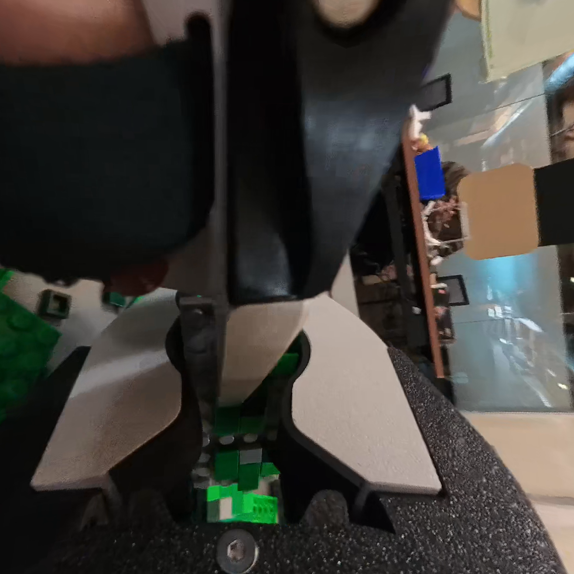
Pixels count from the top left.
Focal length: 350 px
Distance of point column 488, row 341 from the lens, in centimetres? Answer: 369.6 cm
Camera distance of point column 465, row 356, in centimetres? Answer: 377.6 cm
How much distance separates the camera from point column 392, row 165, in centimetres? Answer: 163.2 cm
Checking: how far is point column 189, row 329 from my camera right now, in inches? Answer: 3.5 in
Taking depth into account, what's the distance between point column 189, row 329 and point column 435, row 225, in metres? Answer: 1.764 m
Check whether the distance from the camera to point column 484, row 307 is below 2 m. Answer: nope
